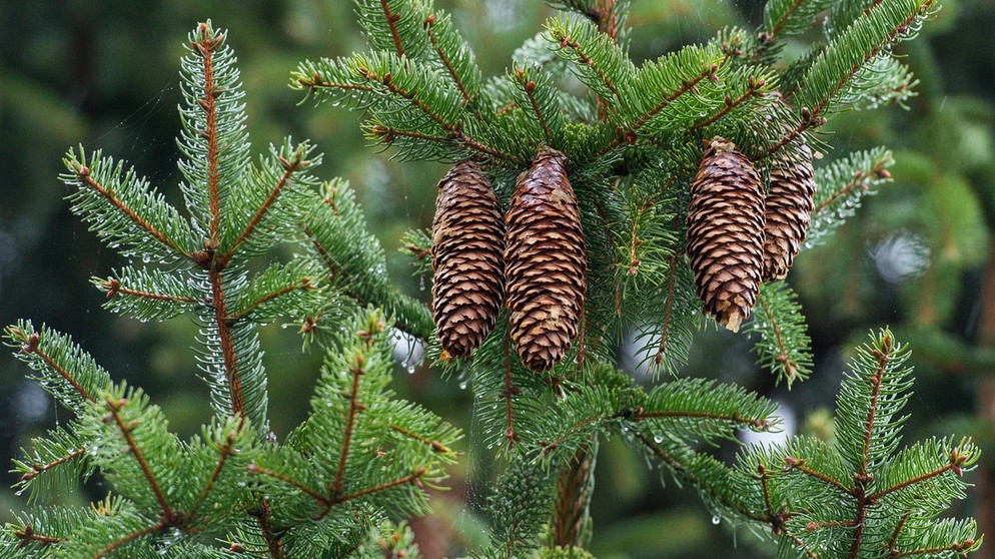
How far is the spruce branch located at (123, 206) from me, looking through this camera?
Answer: About 0.746 meters
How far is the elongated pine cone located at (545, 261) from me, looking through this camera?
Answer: About 0.759 meters
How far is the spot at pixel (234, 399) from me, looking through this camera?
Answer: About 0.773 meters
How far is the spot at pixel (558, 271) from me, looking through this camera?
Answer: About 0.759 meters
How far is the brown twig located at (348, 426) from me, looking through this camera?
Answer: About 0.658 meters
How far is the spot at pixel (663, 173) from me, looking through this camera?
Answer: About 0.820 meters
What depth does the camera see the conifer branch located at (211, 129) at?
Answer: About 0.761 meters
